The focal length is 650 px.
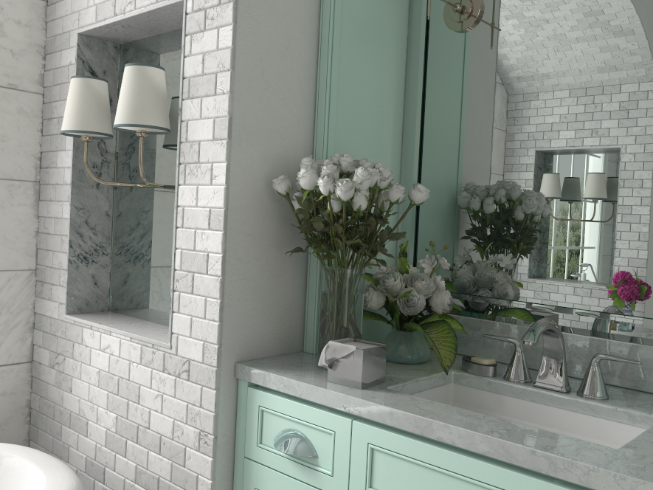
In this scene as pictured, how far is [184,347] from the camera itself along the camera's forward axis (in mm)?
2025

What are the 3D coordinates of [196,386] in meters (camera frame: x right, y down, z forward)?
(-0.39, 0.43, 1.98)

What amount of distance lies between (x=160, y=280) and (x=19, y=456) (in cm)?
74

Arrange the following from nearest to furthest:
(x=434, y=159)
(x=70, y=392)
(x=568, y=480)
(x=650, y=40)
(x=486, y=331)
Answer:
(x=568, y=480) < (x=650, y=40) < (x=486, y=331) < (x=434, y=159) < (x=70, y=392)

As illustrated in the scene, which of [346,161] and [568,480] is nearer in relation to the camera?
[568,480]

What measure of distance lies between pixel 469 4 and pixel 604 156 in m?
0.71

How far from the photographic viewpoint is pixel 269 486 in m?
1.88

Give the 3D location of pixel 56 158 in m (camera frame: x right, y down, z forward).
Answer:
(-1.08, -0.35, 2.61)

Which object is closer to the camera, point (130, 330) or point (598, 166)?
point (598, 166)

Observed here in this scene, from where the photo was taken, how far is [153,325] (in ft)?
7.90

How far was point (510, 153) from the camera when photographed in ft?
7.09

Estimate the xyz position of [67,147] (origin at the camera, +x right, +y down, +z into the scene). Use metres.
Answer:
(-1.01, -0.38, 2.54)

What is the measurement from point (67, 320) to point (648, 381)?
203cm

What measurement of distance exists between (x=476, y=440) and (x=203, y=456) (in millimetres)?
895

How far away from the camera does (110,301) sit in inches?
105

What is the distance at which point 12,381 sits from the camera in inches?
105

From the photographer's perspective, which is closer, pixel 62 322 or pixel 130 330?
pixel 130 330

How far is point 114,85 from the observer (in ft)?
8.59

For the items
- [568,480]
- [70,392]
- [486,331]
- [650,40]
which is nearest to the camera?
[568,480]

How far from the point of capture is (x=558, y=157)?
205 cm

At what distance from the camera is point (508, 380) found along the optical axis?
193 cm

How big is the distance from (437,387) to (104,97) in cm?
153

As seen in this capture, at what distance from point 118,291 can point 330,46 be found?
1.30 meters
